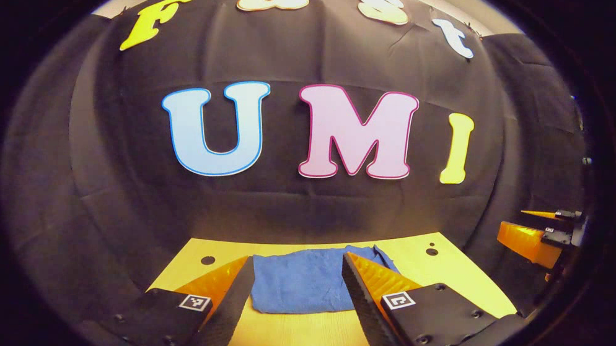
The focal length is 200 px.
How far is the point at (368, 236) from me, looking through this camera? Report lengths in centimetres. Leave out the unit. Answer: 70.6
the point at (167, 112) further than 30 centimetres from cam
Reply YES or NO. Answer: YES.
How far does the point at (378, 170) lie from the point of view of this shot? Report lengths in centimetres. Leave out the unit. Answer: 59.3
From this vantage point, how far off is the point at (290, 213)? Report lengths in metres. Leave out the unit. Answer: 0.635
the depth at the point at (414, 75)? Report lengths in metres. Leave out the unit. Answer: 0.485
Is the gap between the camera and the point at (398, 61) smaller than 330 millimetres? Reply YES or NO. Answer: NO.
